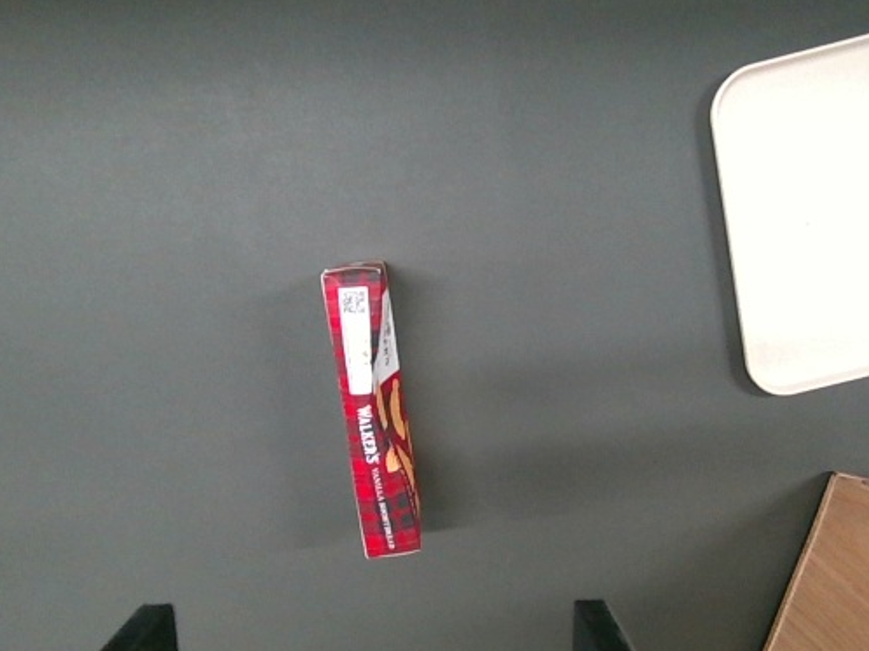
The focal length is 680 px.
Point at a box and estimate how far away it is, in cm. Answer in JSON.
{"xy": [355, 288], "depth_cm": 45.8}
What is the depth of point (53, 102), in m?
0.53
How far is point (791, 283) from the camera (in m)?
0.55
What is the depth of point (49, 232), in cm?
54.8
